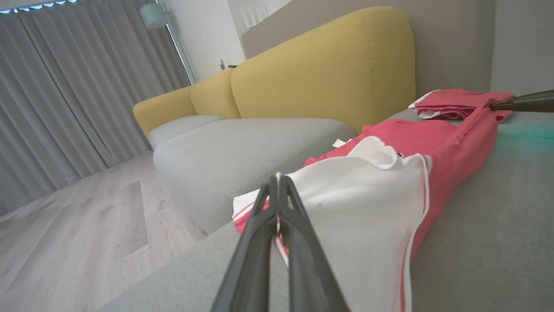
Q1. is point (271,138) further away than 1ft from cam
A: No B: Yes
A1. B

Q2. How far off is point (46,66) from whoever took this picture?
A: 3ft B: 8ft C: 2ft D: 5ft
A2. B

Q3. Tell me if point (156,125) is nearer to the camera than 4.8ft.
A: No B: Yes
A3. A

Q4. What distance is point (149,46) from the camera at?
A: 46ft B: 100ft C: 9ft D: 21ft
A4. C

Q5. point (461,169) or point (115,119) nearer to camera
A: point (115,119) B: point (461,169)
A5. B

